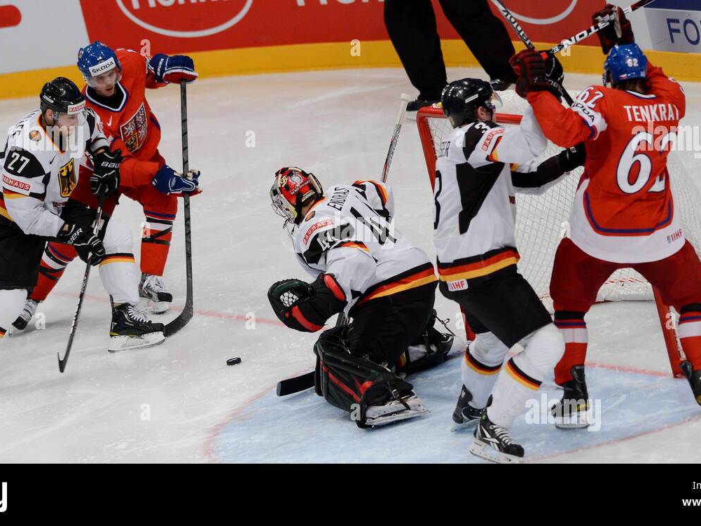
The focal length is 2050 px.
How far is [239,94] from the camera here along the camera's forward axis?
1694 cm

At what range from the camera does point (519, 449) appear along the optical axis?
241 inches

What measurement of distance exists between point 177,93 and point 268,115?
205 centimetres

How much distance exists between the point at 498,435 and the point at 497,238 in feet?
1.95

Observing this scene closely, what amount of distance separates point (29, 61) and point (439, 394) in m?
10.8

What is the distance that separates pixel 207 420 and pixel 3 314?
116cm

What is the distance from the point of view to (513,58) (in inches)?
242

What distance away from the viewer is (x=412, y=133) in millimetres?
14155

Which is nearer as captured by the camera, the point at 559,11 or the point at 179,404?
the point at 179,404

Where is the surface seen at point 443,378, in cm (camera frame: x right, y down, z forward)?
(35, 43, 770)

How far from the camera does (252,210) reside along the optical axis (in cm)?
1224

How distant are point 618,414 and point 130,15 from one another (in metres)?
11.4

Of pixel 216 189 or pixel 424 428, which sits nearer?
pixel 424 428

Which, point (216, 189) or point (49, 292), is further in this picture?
point (216, 189)

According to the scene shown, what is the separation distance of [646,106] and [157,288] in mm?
4273

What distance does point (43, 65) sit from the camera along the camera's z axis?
57.6ft

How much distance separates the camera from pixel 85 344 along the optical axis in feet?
30.4

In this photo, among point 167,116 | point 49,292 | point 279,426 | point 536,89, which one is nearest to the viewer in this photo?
point 536,89

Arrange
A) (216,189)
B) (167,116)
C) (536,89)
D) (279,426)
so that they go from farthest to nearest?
(167,116)
(216,189)
(279,426)
(536,89)

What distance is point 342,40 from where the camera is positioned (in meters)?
17.6

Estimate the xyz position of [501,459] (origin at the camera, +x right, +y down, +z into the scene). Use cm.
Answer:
(45, 59, 614)

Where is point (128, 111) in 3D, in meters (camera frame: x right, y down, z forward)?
(-1.02, -0.70, 9.40)

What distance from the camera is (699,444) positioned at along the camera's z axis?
239 inches
